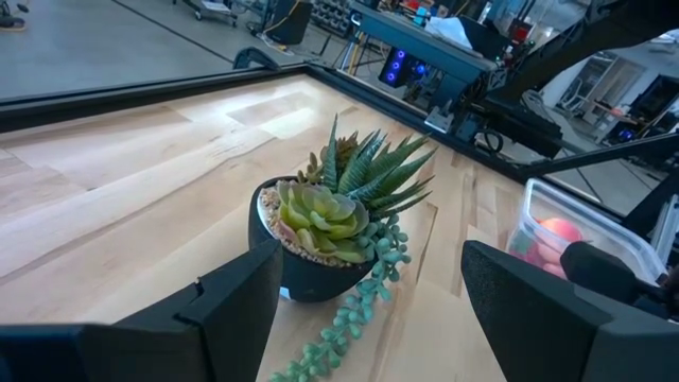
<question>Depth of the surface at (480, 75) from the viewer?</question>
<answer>The surface at (480, 75) sits about 65.0cm away.</answer>
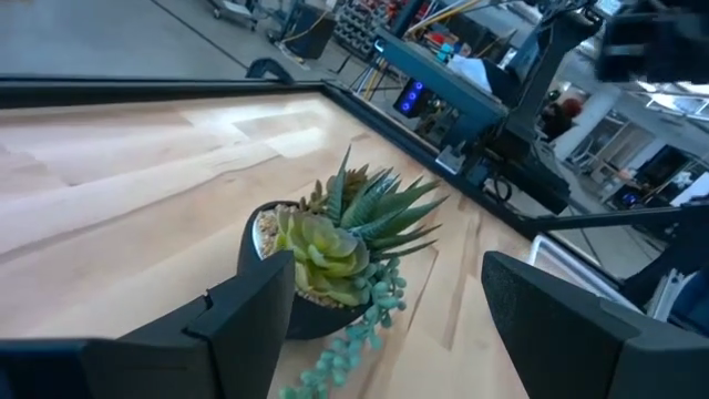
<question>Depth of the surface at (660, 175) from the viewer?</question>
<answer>The surface at (660, 175) sits about 374.9cm away.</answer>
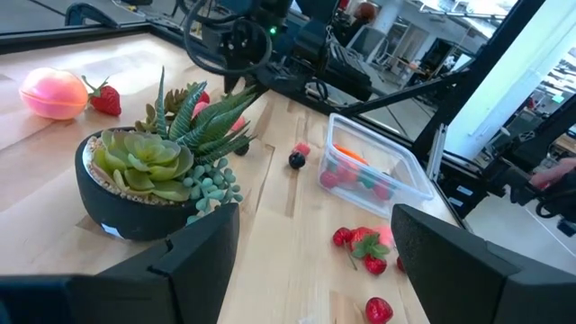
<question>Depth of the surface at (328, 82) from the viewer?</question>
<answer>The surface at (328, 82) sits about 80.6cm away.</answer>
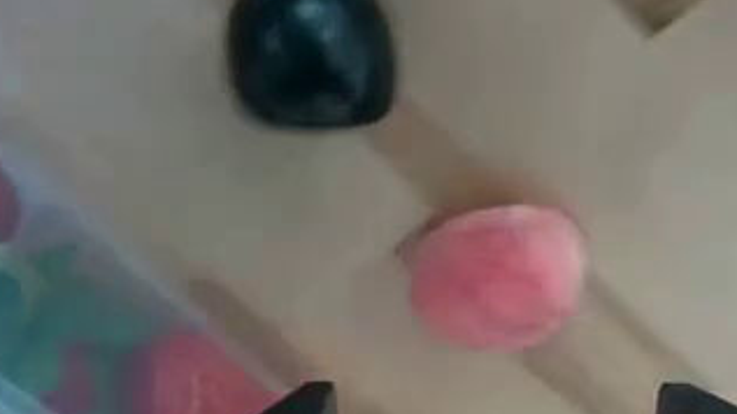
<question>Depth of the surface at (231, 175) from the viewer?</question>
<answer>The surface at (231, 175) sits about 13.8cm away.</answer>
